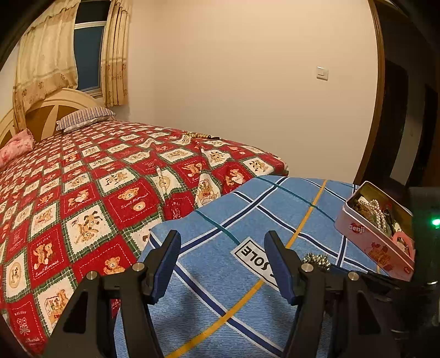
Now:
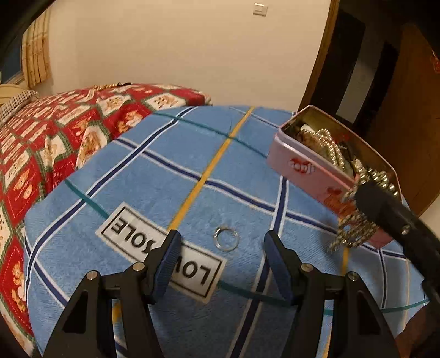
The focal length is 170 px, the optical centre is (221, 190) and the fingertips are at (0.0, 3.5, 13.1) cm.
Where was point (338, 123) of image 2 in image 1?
[385, 194]
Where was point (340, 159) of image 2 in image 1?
[383, 223]
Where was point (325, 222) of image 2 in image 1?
[368, 266]
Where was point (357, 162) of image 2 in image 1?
[396, 225]
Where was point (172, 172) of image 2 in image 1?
[278, 224]
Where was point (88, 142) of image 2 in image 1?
[205, 186]
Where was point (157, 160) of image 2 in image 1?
[267, 214]
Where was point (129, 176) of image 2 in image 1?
[250, 221]
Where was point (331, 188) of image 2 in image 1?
[374, 243]
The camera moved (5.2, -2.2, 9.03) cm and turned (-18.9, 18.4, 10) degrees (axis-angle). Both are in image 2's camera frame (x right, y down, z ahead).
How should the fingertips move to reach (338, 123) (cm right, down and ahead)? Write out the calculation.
Same point in image 1: (385, 194)
Lens distortion: too large to triangulate
Depth by eye ≈ 21.7 cm
Right of the camera ≈ 19.3 cm
Down from the camera ≈ -11.1 cm
From the fingertips = (right, down, depth) - fingertips = (19.3, -11.1, 21.7) - (0.0, 3.5, 13.1) = (19.3, -14.6, 8.6) cm
Between the fingers? no
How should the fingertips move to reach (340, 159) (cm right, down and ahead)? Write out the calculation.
Same point in image 1: (383, 223)
Lens distortion: too large to triangulate
Depth by eye ≈ 19.5 cm
Right of the camera ≈ 16.8 cm
Down from the camera ≈ -4.3 cm
From the fingertips = (right, down, depth) - fingertips = (16.8, -4.3, 19.5) - (0.0, 3.5, 13.1) = (16.8, -7.8, 6.4) cm
Between the fingers? no
